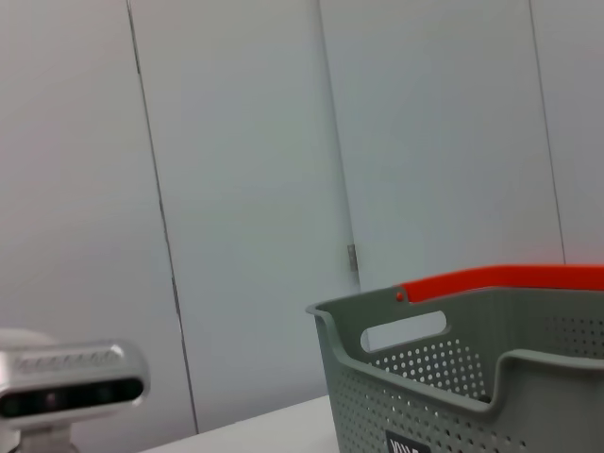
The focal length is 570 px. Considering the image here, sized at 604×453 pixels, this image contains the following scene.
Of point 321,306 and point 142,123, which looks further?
point 142,123

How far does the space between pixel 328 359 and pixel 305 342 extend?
435 mm

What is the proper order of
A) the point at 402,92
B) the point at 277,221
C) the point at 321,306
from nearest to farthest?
the point at 321,306
the point at 402,92
the point at 277,221

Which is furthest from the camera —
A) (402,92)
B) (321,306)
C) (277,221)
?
(277,221)

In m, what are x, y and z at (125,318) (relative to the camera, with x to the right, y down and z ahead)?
(-0.278, 0.136, 0.873)

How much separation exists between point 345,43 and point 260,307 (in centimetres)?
44.6

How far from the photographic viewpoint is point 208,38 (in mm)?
924

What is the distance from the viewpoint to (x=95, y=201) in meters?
0.867

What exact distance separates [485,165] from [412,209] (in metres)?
0.150

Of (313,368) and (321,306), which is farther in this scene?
(313,368)

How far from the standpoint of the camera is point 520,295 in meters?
0.625

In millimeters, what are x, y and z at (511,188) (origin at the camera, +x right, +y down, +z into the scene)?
(231, -46, 652)

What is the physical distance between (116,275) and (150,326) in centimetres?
9.4

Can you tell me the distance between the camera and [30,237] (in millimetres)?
840

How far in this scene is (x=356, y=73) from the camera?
89.8 cm

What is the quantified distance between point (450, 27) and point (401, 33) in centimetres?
9.8

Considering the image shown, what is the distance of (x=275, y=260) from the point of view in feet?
3.082

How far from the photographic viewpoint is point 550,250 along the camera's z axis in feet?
2.011

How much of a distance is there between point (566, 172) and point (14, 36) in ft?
2.532

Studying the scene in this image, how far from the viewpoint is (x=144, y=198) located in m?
0.887

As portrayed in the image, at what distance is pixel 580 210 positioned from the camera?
57.5 centimetres

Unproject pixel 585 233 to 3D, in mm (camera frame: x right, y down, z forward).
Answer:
(276, 5, 573)
